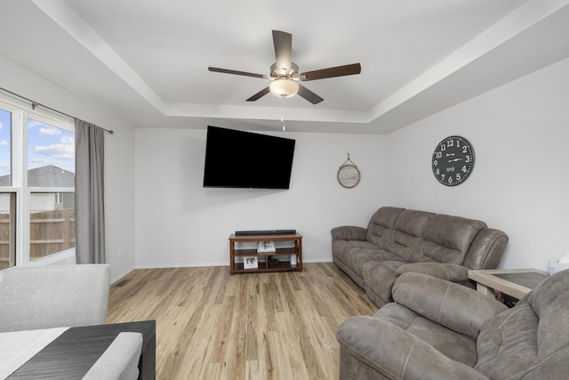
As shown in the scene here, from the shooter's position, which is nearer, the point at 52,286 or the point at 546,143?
the point at 52,286

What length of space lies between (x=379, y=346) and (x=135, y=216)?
404 centimetres

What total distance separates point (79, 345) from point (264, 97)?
2901mm

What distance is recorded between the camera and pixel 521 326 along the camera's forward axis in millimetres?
1115

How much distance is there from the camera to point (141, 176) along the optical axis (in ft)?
12.8

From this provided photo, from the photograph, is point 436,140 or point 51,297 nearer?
point 51,297

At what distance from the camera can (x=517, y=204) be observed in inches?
88.9

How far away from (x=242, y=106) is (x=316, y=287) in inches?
107

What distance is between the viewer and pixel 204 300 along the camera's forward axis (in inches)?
110

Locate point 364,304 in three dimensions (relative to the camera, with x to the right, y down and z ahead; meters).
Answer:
(0.89, 1.28, 2.65)

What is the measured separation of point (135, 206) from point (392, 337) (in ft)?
13.4

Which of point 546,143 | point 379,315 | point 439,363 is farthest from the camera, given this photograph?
point 546,143

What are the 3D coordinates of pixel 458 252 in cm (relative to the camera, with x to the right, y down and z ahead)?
(173, 62, 237)

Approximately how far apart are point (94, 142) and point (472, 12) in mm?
3762

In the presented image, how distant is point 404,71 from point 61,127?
366 cm

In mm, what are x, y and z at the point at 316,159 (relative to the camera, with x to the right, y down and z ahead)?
(565, -541, 4262)

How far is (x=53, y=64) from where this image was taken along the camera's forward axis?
1.98 meters

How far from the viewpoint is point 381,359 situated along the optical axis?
1.03 m

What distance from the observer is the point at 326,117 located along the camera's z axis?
3.62 meters

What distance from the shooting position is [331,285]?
10.5 feet

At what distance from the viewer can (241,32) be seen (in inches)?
74.0

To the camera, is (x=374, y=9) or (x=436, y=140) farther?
(x=436, y=140)

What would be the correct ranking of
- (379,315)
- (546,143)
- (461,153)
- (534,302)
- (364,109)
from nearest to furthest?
1. (534,302)
2. (379,315)
3. (546,143)
4. (461,153)
5. (364,109)
